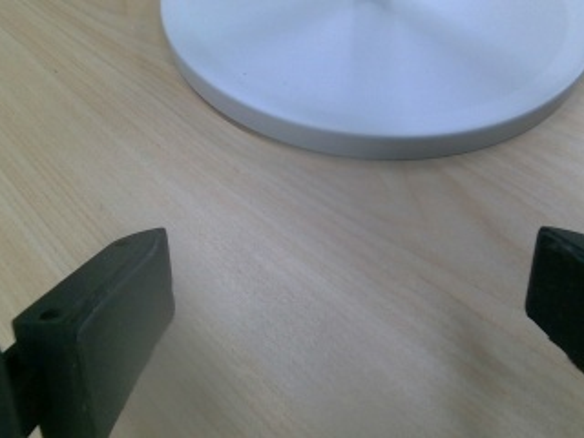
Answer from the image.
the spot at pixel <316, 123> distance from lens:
14 centimetres.
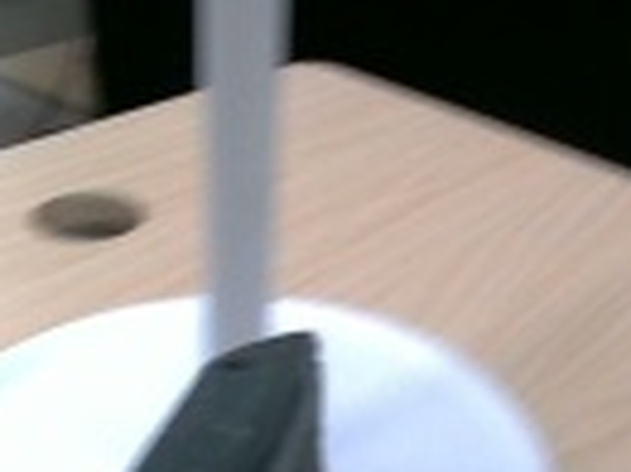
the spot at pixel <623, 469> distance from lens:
36 centimetres.
